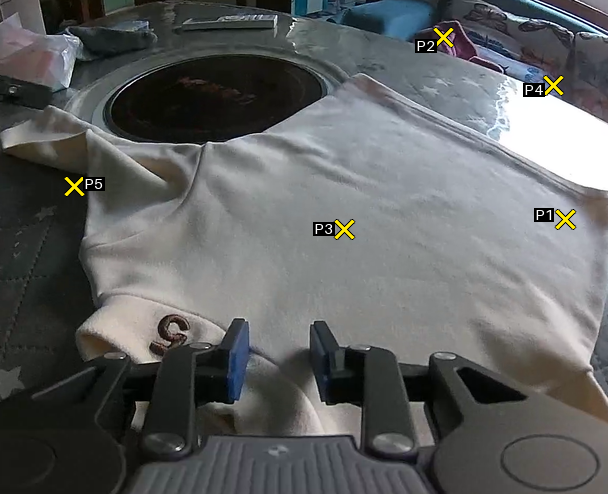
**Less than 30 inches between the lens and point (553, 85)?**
no

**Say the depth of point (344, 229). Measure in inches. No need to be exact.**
about 9 inches

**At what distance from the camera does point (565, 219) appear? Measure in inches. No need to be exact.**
about 10 inches

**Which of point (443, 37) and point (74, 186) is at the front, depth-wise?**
point (74, 186)

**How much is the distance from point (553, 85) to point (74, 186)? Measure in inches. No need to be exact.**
about 68 inches

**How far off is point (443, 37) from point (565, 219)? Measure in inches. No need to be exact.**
about 52 inches

